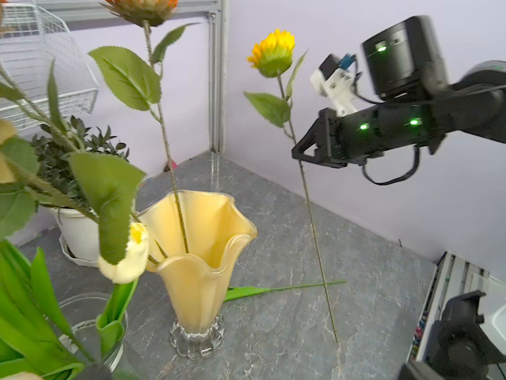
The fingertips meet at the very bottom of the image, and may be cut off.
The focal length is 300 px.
How far should you strafe to line up with the pale-yellow vase seen at (197, 278)? Use cm.
Answer:
Left by 5.9cm
How far in the gripper's pointing direction does the pale-yellow vase seen at (197, 278) lie beyond the fingertips? Use cm.
Answer:
About 20.9cm
